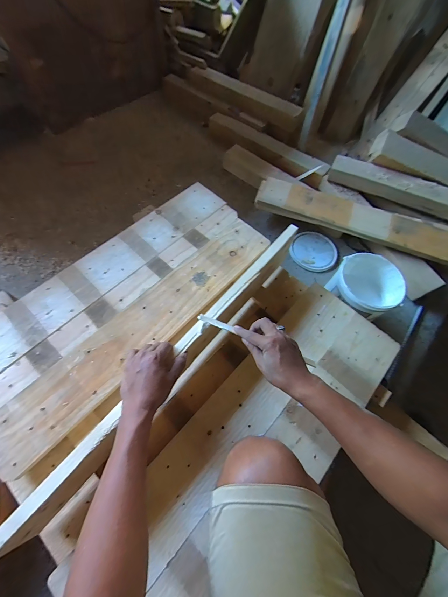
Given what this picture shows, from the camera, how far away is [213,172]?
46.27 inches

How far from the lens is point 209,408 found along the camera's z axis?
1.779 ft

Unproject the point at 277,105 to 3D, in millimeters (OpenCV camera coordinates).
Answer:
(255, -928, 1221)

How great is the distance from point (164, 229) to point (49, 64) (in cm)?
97.6

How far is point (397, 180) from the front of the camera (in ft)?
3.343

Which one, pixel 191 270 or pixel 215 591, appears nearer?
pixel 215 591

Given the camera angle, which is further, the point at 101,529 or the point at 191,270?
the point at 191,270

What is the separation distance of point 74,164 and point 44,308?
0.883 metres

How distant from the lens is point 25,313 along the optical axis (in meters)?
0.607

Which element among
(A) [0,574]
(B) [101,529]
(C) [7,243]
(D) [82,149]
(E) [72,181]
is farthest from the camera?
(D) [82,149]

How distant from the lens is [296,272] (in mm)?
951

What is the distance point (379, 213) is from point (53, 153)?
1471mm

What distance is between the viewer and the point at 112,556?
26.8cm

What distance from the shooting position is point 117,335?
0.602 metres

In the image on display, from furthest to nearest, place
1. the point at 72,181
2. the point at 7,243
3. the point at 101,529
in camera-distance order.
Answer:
the point at 72,181, the point at 7,243, the point at 101,529

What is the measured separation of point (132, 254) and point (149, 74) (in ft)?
4.170

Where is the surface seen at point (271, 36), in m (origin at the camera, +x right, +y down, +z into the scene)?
(0.233, -1.299, 1.261)

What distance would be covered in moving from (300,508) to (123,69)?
1792mm

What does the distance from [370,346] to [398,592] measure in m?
0.742

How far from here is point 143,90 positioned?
138.7cm

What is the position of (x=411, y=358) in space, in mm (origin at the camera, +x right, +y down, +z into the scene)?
(652, 207, 883)

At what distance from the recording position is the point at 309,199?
3.244 ft

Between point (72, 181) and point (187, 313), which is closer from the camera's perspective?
point (187, 313)
